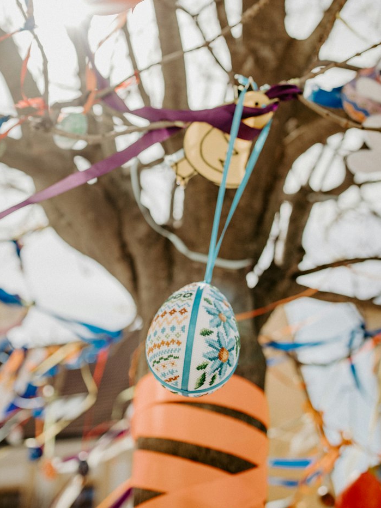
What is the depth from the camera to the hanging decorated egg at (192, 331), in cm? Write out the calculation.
Edges: (193, 282), (192, 396)
True span parallel to the image plane ≈ 7.6 cm
Span in the image = √((193 − 192)² + (396 − 282)²) = 114 px
Focal length ≈ 760 px
Depth = focal length × true span ÷ span in the image = 760 × 7.6 ÷ 114 = 50.7 cm
